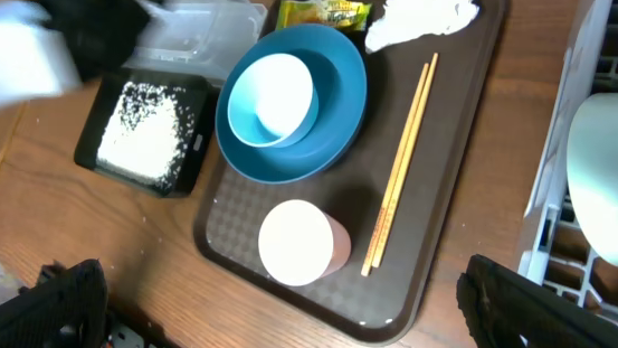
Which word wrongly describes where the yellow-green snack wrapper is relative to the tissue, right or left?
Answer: right
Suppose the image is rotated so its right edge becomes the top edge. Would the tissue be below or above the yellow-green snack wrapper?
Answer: above
